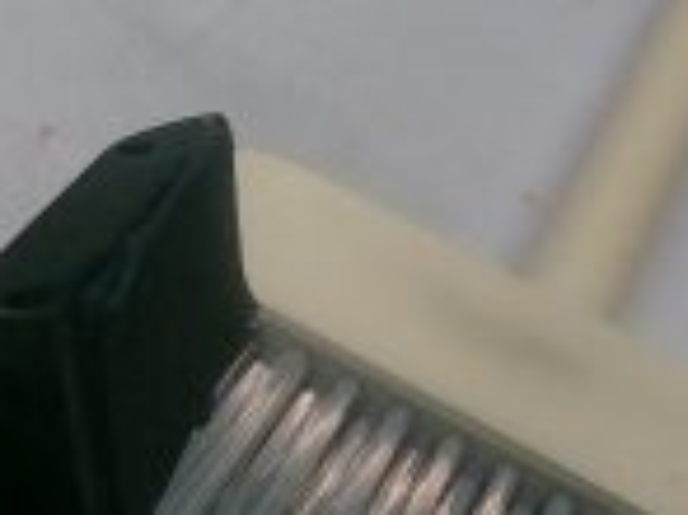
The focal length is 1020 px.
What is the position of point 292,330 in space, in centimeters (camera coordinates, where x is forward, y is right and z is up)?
(17.8, -0.8, -1.2)

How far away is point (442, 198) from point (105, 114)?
0.073 metres

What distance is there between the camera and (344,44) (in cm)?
24.5

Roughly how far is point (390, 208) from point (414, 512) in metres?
0.071

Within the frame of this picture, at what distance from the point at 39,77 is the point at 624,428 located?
0.141 meters

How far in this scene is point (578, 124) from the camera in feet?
0.791

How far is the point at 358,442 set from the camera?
0.564ft

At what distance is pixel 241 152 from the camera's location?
0.671 ft

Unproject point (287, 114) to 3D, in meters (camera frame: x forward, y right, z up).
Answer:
(0.228, -0.012, 0.032)

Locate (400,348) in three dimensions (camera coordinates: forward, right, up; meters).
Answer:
(0.177, 0.010, -0.015)

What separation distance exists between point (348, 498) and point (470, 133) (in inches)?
3.87

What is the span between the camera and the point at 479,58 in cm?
25.0

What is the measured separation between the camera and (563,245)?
21.0 cm

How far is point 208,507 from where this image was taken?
6.41 inches

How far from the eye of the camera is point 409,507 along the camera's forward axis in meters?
0.167

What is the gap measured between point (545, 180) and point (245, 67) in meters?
0.073

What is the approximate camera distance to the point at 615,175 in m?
0.223

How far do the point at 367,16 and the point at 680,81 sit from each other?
3.17 inches
